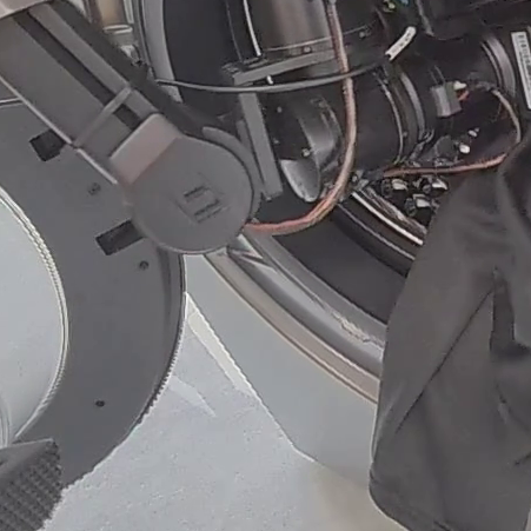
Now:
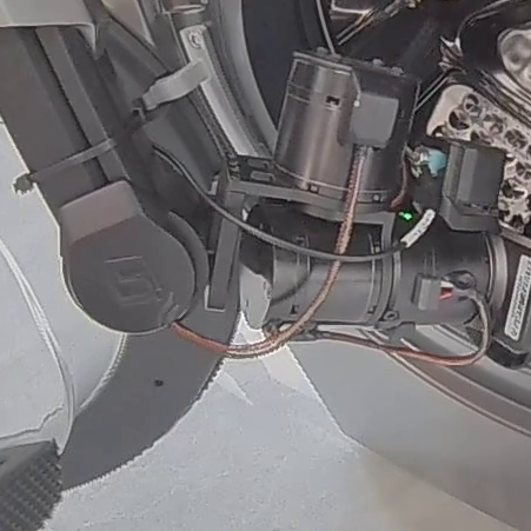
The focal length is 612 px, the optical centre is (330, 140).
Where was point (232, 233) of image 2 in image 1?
moved
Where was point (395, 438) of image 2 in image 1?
[344, 453]
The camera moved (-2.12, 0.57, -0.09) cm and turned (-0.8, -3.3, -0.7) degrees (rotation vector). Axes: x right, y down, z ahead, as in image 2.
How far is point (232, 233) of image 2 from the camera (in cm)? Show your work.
In image 1: it moved, so can't triangulate
Depth ~ 25.5 cm
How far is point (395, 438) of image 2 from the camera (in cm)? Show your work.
In image 1: (344, 453)
Lens distortion: too large to triangulate
Depth ~ 56.7 cm
